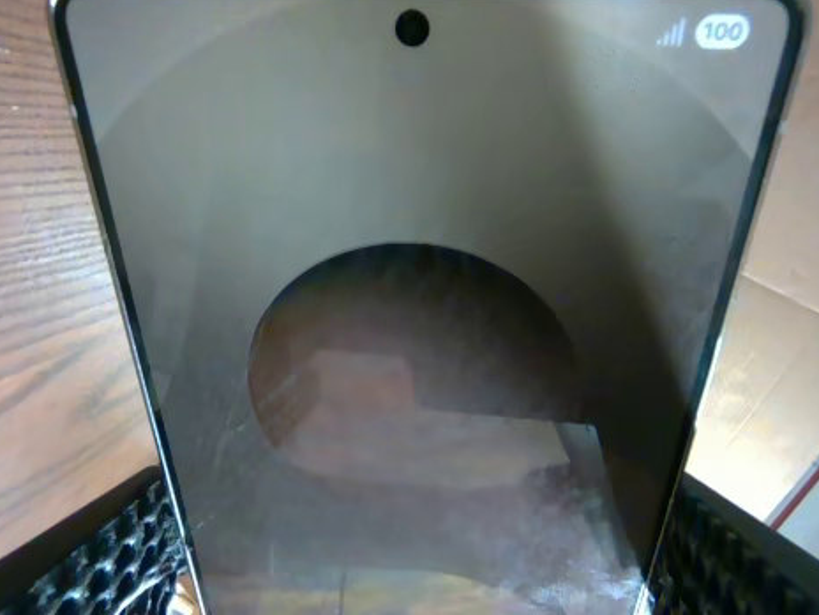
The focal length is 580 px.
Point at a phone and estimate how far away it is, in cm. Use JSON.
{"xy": [428, 170], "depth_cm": 6.5}
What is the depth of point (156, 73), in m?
0.06
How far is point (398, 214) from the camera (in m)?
0.07
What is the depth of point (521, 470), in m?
0.08
